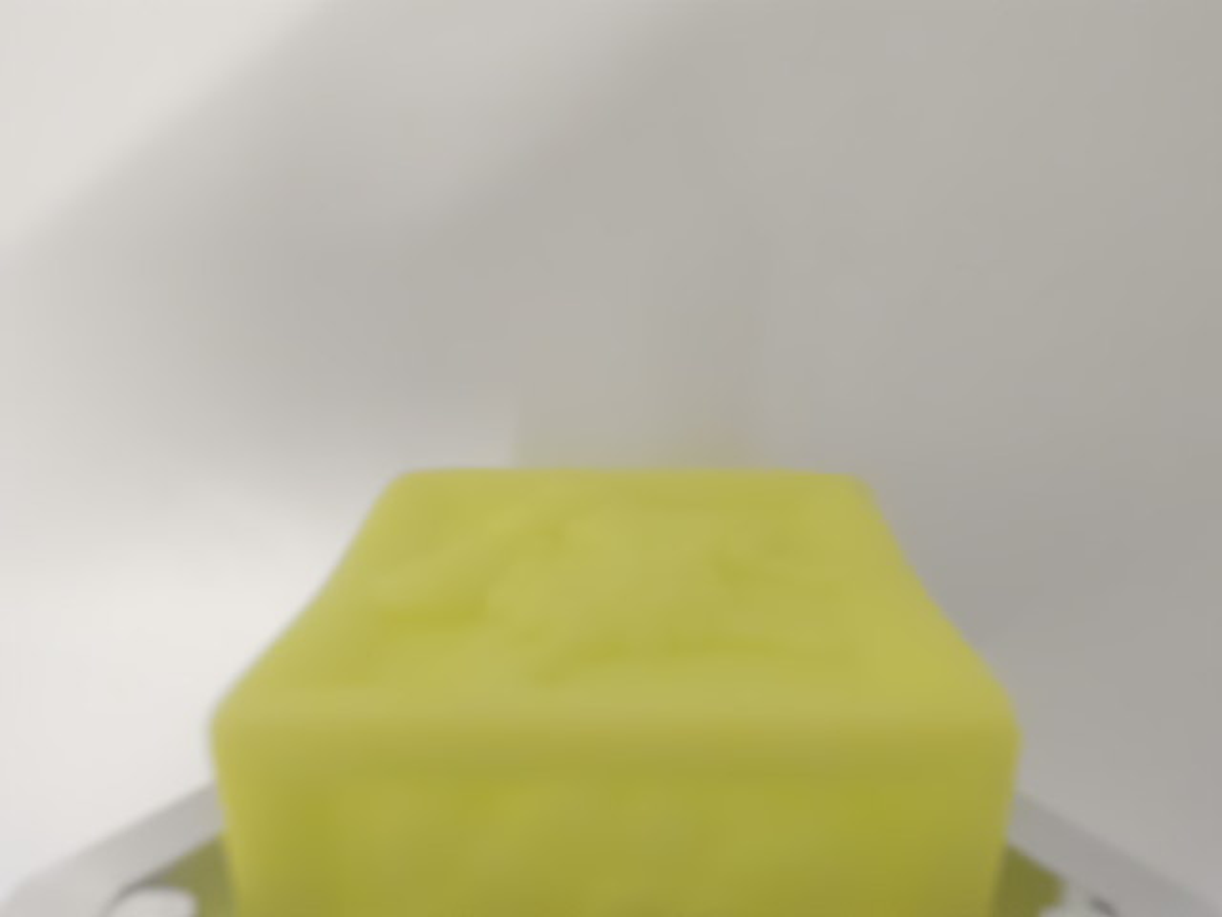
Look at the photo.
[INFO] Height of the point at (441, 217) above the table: 0.0 cm.
